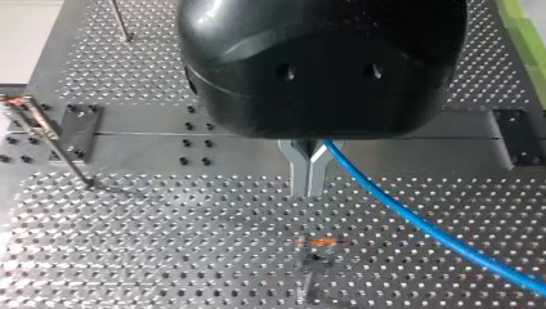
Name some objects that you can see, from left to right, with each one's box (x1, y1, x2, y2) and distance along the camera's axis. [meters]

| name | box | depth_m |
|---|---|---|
| black metal plate | [49, 104, 103, 164] | 0.559 |
| metal clip with orange | [295, 237, 337, 247] | 0.475 |
| metal rod stand | [296, 234, 339, 304] | 0.466 |
| black metal plate | [493, 109, 545, 167] | 0.552 |

